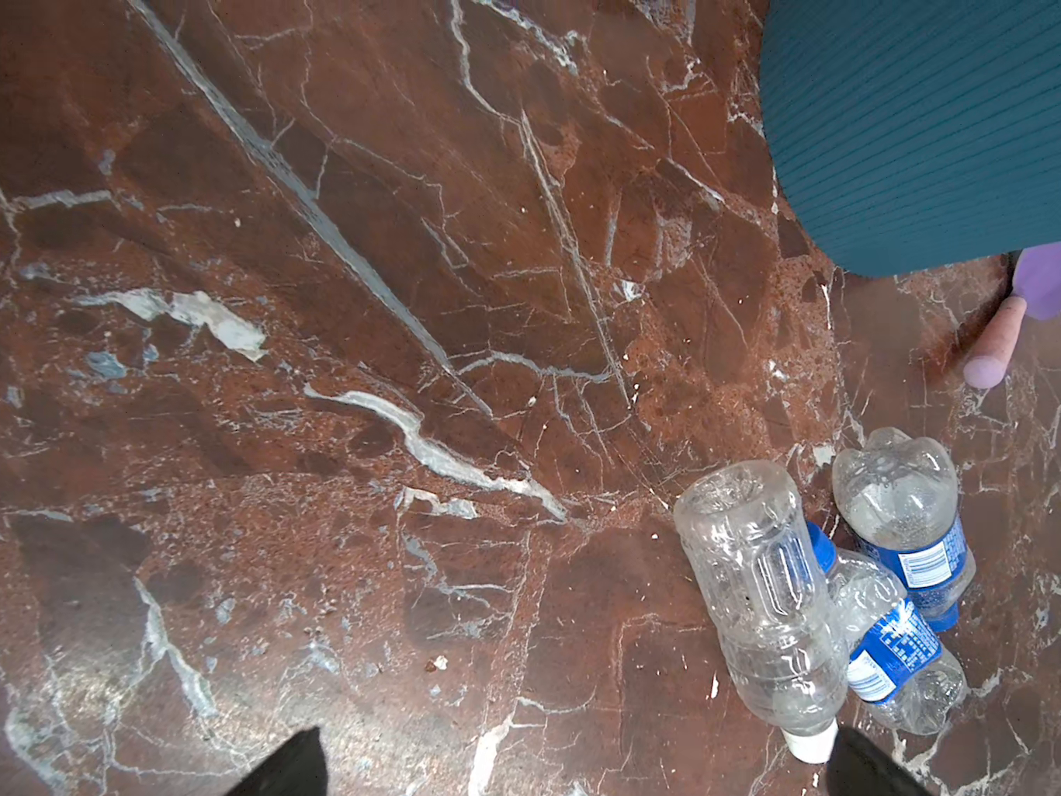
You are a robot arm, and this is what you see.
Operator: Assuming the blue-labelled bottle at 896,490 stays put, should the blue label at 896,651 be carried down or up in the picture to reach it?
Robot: up
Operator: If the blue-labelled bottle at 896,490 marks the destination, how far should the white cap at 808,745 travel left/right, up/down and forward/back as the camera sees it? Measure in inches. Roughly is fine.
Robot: right 2, then up 5, then back 0
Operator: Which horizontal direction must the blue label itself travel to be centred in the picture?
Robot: left
